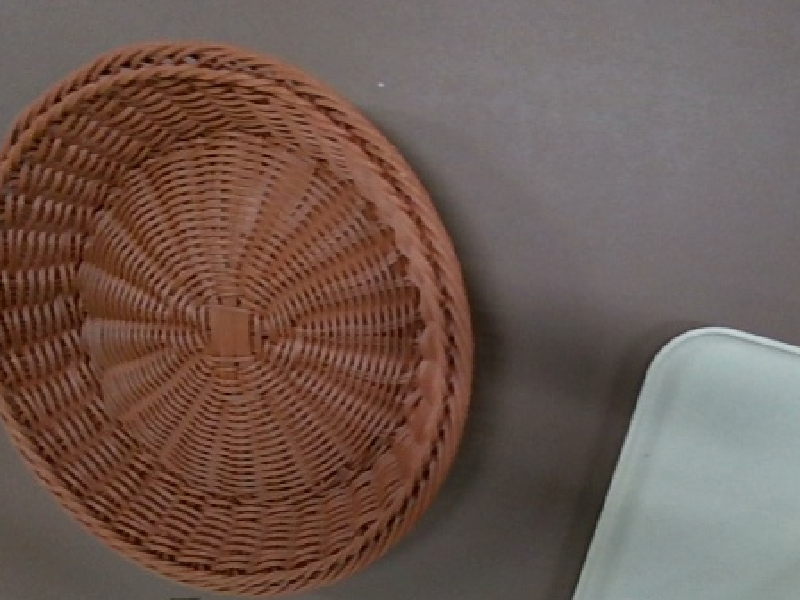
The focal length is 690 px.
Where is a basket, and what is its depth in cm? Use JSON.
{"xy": [224, 333], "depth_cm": 40.7}
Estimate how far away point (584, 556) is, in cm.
40.5
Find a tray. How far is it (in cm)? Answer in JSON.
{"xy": [772, 459], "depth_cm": 36.7}
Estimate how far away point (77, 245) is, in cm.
40.7
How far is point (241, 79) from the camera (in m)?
0.318
